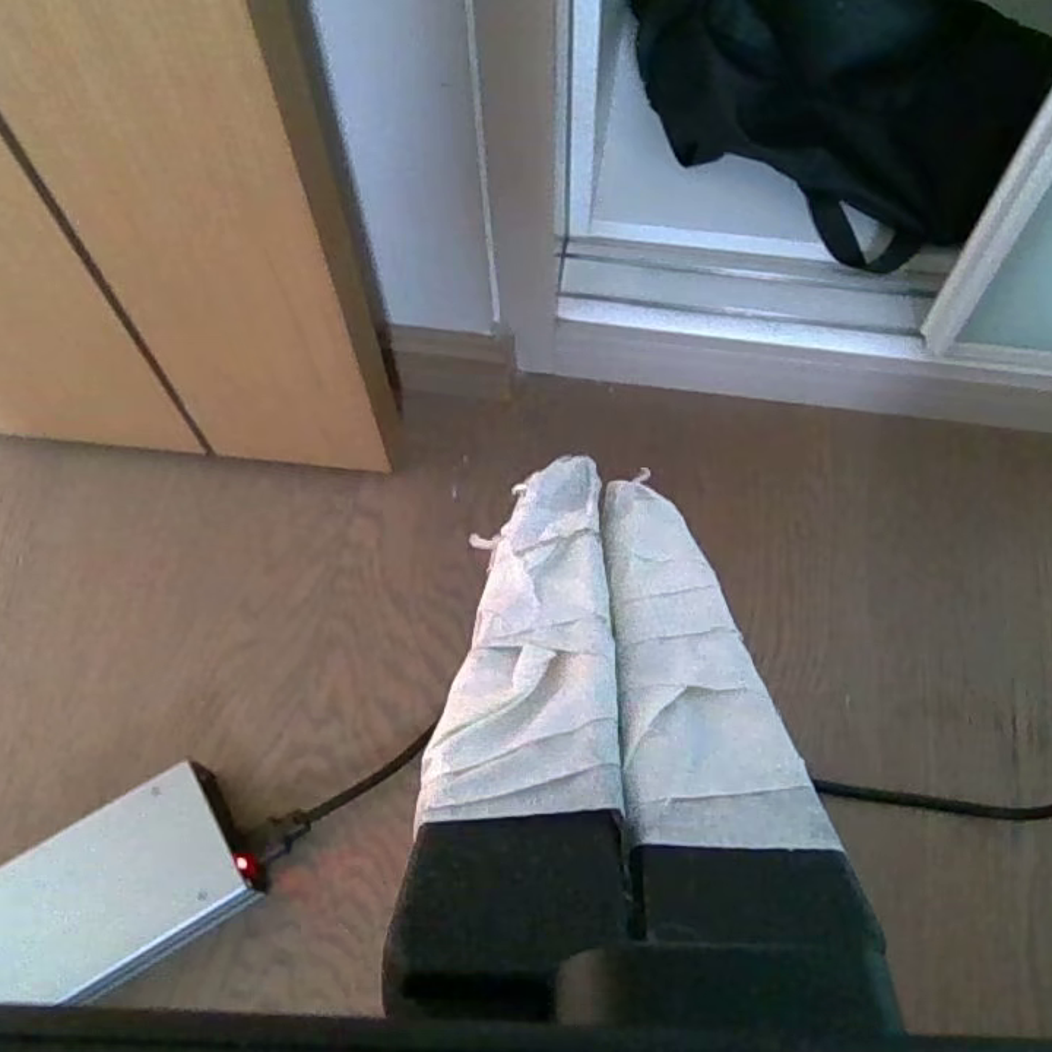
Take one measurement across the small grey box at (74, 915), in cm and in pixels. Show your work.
Actual span ~ 10.8 cm
Opposite edges: (35, 848), (115, 985)
Span in the image = sqrt((115 - 35)**2 + (985 - 848)**2) = 159 px
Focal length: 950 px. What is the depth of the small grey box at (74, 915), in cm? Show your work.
Depth = focal length * actual span / span in the image = 950 * 10.8 / 159 = 64.5 cm
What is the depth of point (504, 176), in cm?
64.6
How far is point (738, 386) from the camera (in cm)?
82.7
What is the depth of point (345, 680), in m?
0.742
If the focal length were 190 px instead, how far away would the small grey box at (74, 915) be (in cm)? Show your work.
Depth = focal length * actual span / span in the image = 190 * 10.8 / 159 = 12.9 cm
